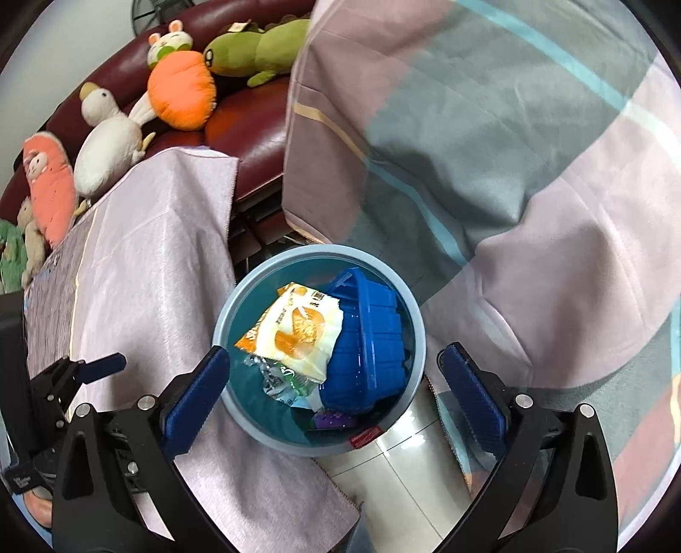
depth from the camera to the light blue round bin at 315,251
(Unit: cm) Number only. 30.8
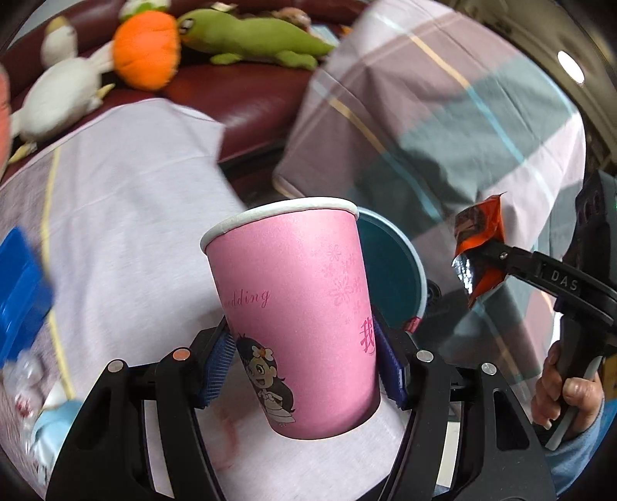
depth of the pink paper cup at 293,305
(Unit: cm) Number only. 7.1
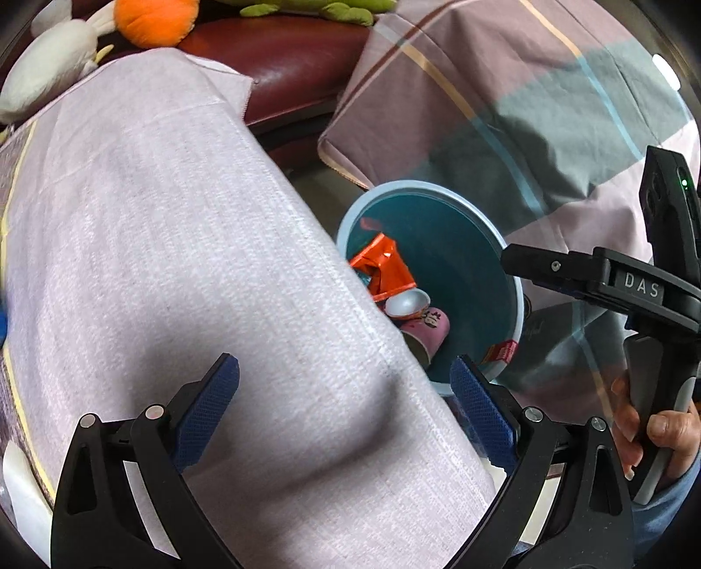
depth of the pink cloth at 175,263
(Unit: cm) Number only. 13.2
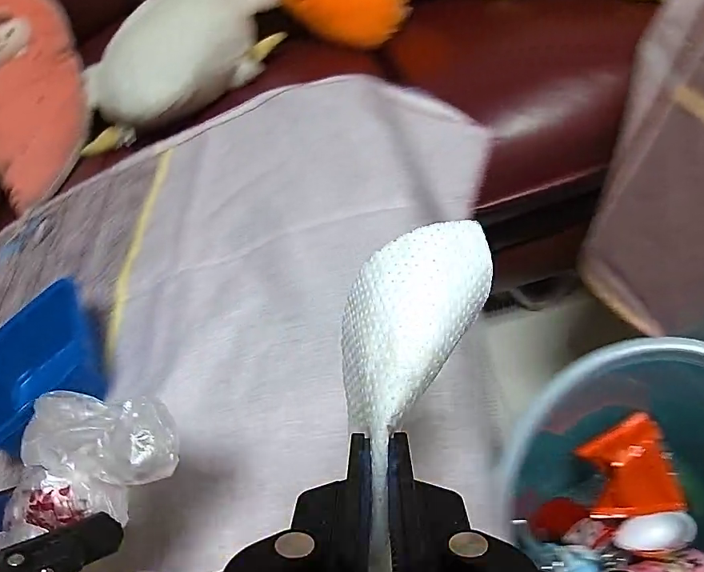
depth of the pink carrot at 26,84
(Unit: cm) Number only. 77.9
